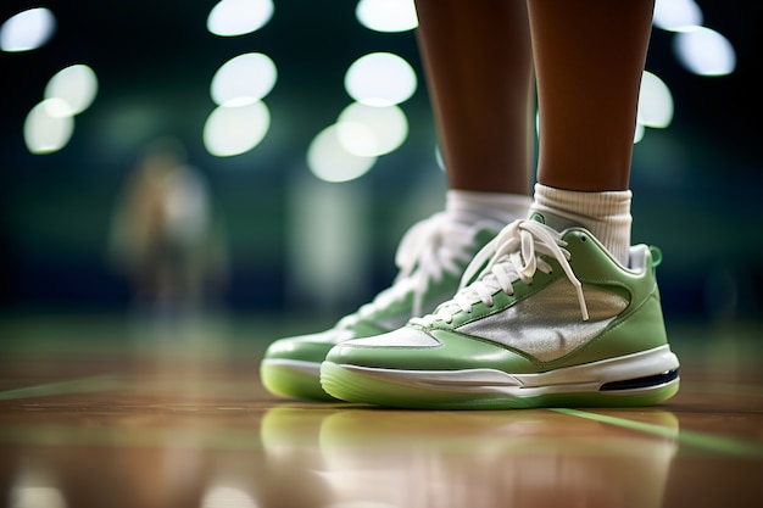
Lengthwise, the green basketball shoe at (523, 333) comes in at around 0.28 m.
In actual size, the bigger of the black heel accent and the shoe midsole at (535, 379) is the shoe midsole.
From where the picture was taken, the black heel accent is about 1.13 m away.
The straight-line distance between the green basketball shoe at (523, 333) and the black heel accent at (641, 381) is 0.11 m.
